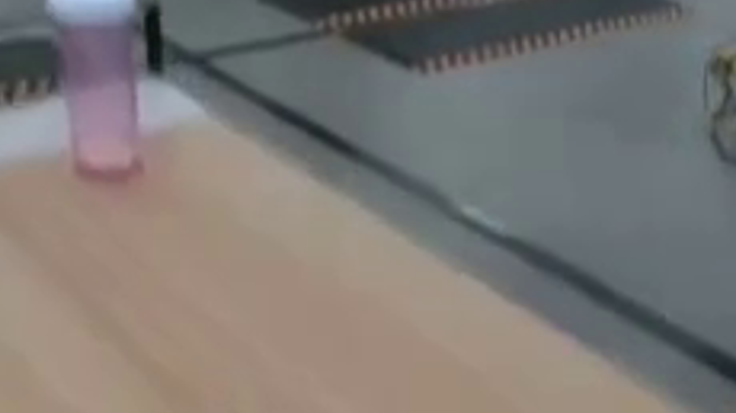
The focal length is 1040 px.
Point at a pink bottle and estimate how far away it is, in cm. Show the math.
Pixel: (94, 1)
Endpoints: (60, 76), (137, 74)
Size in the image = sqrt((137 - 60)^2 + (76 - 74)^2) = 77 px
Actual size ≈ 2.5 cm
Distance = focal length * actual size / size in the image = 1040 * 2.5 / 77 = 33.8 cm
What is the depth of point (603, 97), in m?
3.32
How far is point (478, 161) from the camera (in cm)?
283.3
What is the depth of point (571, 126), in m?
3.10
